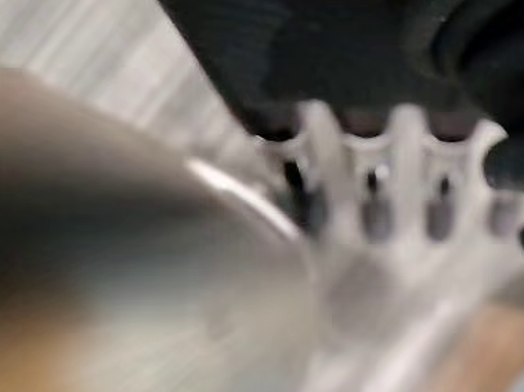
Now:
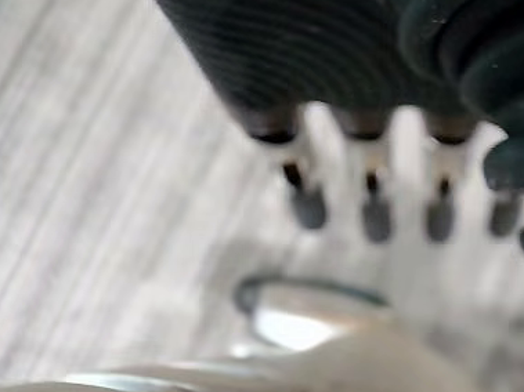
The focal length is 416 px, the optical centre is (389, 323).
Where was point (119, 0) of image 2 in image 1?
out of view
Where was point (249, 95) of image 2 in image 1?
on the gripper
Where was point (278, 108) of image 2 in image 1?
on the gripper
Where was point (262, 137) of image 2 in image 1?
on the gripper
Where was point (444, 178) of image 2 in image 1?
on the gripper
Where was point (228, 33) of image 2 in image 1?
on the gripper
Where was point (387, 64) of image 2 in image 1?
on the gripper
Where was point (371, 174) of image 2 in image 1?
on the gripper
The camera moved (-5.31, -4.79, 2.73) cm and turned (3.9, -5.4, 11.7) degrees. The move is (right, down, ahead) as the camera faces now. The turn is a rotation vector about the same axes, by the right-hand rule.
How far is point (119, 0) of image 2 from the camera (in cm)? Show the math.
Same point in image 1: out of view, so can't triangulate
Estimated depth ≈ 44.2 cm
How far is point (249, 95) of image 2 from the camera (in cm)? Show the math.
Same point in image 1: it moves with the camera, so can't triangulate
Estimated depth ≈ 10.1 cm
